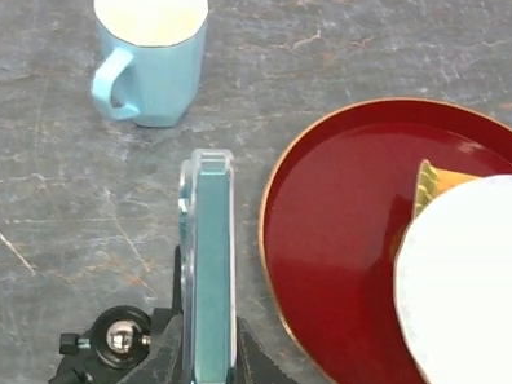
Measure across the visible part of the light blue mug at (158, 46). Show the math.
Physical size ≈ 7.6 cm
Edges: (102, 44), (204, 48)
Size in pixels = √((204 - 102)² + (48 - 44)²) = 102 px
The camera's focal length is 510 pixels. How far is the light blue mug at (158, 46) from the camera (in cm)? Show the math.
Distance = focal length · physical size / size in pixels = 510 · 7.6 / 102 = 38.0 cm
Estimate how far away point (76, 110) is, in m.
0.461
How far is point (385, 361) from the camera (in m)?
0.386
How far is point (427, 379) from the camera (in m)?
0.335
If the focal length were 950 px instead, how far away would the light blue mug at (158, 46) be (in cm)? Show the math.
Distance = focal length · physical size / size in pixels = 950 · 7.6 / 102 = 70.8 cm
